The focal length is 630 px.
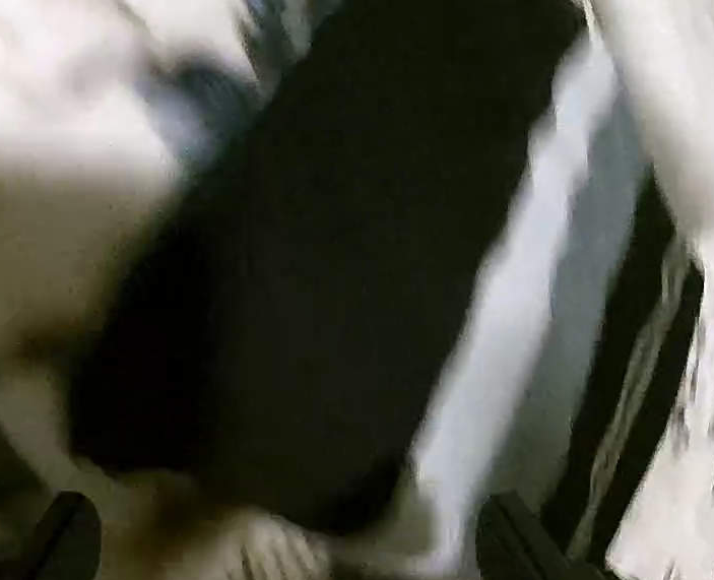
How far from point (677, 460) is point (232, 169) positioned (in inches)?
20.66

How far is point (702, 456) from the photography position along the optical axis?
595 mm

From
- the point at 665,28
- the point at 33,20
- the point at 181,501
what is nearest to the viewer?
the point at 33,20

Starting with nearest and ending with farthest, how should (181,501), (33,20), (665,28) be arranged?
(33,20)
(181,501)
(665,28)

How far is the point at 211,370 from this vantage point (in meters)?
0.158

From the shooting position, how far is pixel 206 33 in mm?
161

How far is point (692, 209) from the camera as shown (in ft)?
1.356

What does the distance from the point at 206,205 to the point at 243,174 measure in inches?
0.53

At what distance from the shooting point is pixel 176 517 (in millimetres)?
159

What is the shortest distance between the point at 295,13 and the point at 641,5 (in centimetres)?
28.4

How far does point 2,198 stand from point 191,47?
0.066 meters

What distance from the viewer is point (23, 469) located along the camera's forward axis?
129mm

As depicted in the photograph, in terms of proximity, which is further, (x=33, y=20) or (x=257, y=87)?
(x=257, y=87)

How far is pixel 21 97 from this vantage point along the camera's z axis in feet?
0.417

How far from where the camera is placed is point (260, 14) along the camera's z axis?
6.83 inches

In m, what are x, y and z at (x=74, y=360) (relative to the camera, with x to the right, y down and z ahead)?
(-0.068, 0.016, 0.139)

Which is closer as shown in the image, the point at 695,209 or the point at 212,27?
the point at 212,27

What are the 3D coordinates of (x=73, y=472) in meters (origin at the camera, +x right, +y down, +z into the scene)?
(-0.069, 0.045, 0.138)

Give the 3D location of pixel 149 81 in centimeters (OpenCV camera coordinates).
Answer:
(-5.3, -5.5, 15.1)

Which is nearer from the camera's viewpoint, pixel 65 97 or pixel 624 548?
pixel 65 97

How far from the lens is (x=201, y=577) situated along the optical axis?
0.165 m

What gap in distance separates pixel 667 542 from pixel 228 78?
0.592 m
